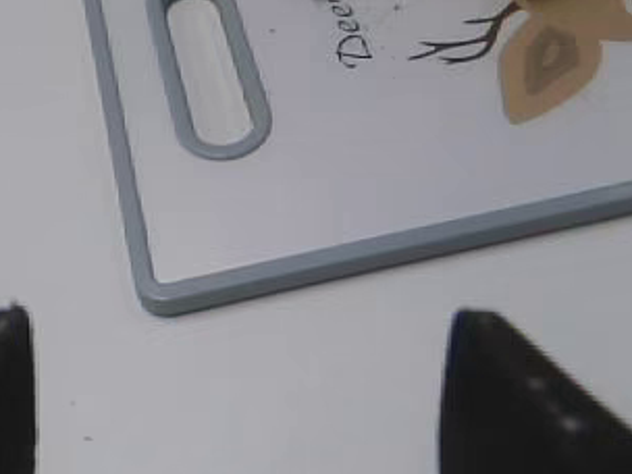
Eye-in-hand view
Report the depth value at the spot at 610,1.
About 45.2 centimeters.
Would you say the spot at 296,179 lies more than 20 centimeters from where the camera is? (yes/no)
Yes.
I'd like the distance from the camera to the spot at 238,408.
About 35.8 centimeters.
Find the distance between the spot at 406,186 and the camera.
About 40.1 centimeters.
Depth to the spot at 578,183, please.
About 40.2 centimeters.
